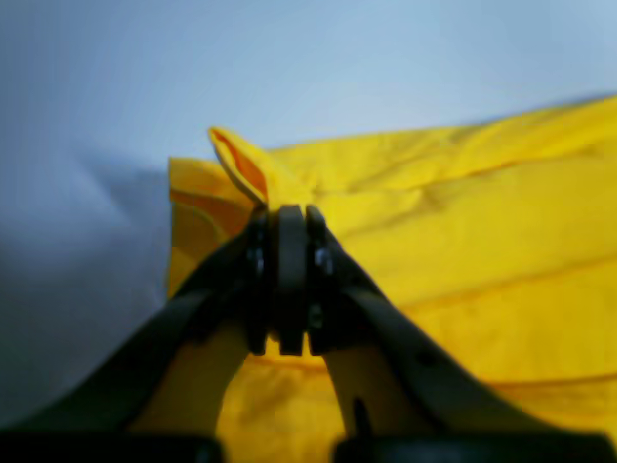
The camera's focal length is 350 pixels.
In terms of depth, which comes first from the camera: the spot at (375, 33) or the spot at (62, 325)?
the spot at (62, 325)

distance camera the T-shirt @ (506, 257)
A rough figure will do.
19 centimetres

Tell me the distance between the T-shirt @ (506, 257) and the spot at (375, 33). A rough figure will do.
15 centimetres

